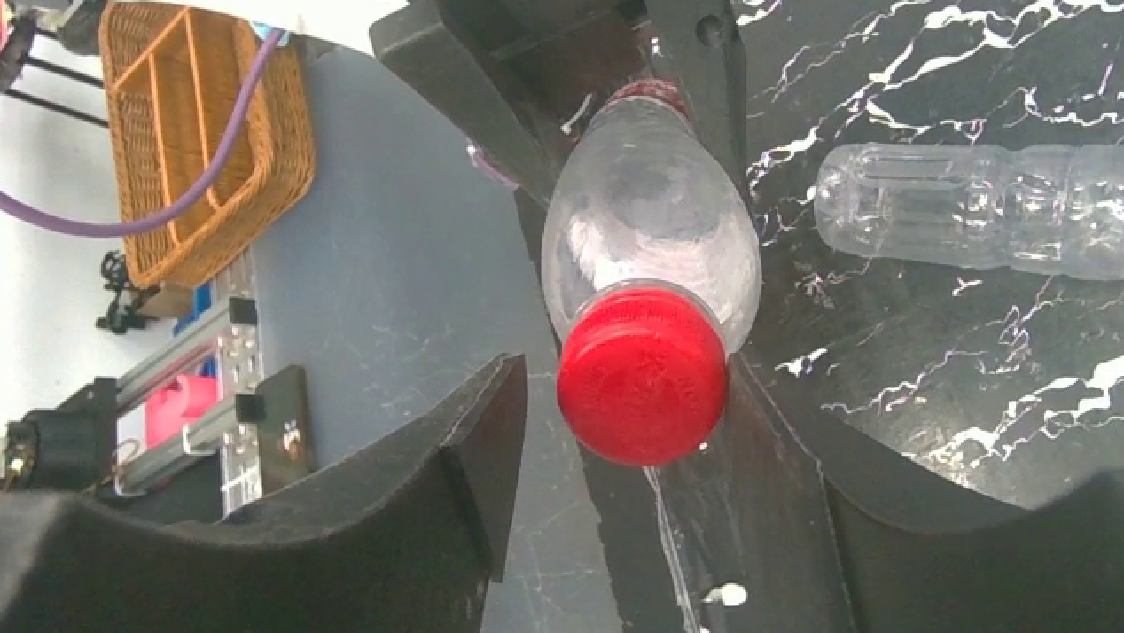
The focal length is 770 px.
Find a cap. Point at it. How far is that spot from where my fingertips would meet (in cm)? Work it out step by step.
Where the fingertips would meet: at (624, 365), depth ~ 14.9 cm
Cap: at (640, 357), depth ~ 13.9 cm
Ahead = object depth - fingertip depth = 13.9 - 14.9 = -1.0 cm
Right of the fingertips ~ 0.3 cm
Down from the fingertips ~ -0.3 cm
Straight-line distance = sqrt(ahead**2 + right**2 + down**2) = sqrt((-1.0)**2 + 0.3**2 + (-0.3)**2) = 1.1 cm
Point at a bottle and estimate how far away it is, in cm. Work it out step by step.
Pixel: (1089, 213)
Edges: (1063, 273), (1064, 147)
Apparent size = sqrt((1064 - 1063)**2 + (273 - 147)**2) = 126 px
Physical size ~ 5.9 cm
Depth = focal length * physical size / apparent size = 770 * 5.9 / 126 = 36.1 cm
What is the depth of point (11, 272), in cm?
207.8
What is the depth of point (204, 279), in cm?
88.7
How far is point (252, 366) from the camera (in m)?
0.816
